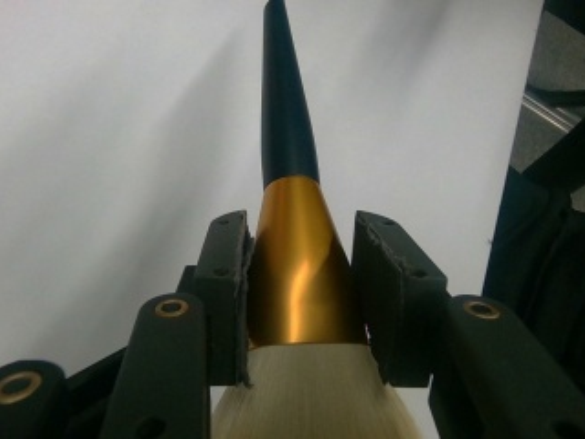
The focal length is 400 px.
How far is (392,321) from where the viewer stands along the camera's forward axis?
0.229 feet

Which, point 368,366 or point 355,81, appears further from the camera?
point 355,81

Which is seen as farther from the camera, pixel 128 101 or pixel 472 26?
pixel 472 26

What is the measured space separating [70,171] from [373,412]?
165 mm

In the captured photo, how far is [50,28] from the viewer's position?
0.628 ft

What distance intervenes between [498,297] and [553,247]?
0.076 m

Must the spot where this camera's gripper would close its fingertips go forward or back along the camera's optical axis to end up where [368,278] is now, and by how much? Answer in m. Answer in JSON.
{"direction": "back", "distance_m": 0.033}

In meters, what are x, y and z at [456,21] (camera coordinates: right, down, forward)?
(0.119, -0.144, 0.295)

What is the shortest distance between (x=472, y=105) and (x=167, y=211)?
0.212 meters

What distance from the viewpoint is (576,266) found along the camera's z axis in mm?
345

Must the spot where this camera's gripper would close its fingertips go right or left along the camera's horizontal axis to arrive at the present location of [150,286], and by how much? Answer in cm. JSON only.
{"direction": "left", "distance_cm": 6.3}

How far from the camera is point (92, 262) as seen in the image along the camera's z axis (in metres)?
0.162

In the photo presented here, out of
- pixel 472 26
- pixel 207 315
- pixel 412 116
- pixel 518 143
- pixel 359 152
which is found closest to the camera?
pixel 207 315

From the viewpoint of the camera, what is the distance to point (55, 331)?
0.150 m

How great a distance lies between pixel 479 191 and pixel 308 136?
0.181 meters

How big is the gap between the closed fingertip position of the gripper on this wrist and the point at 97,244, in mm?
101

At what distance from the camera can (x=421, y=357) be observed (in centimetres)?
7.1

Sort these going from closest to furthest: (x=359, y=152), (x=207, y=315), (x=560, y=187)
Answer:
1. (x=207, y=315)
2. (x=359, y=152)
3. (x=560, y=187)

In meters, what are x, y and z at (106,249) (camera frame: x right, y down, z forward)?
(-0.080, 0.013, 0.166)

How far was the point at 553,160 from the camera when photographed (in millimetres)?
489

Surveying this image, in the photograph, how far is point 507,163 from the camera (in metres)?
0.264

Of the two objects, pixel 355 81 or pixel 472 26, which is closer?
pixel 355 81

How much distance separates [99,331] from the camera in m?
0.155

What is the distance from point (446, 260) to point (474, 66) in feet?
0.492

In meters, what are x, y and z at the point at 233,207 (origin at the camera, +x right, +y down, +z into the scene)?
(-0.029, -0.006, 0.192)

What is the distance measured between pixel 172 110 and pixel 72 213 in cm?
7.1

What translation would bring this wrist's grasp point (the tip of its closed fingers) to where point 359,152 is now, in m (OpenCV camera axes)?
(0.035, -0.045, 0.114)
